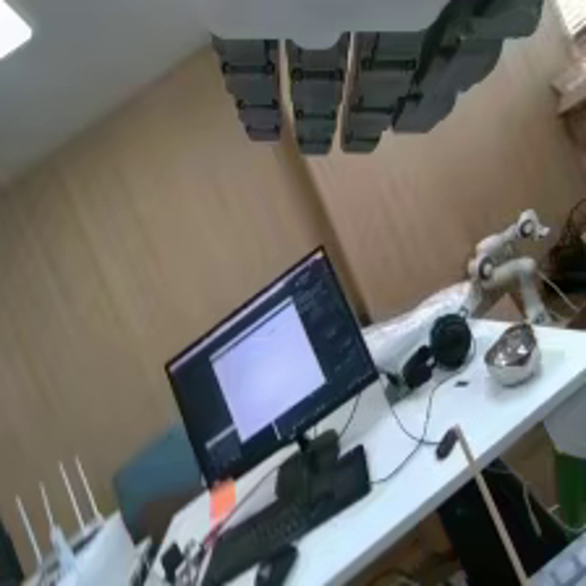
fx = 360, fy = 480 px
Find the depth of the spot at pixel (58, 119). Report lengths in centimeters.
255.0
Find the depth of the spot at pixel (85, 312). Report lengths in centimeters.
270.8
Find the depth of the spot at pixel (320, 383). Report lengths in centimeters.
100.8
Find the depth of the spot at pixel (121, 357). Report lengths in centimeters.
269.8
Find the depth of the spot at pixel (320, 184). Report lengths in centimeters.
260.4
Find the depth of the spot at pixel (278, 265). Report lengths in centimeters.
274.6
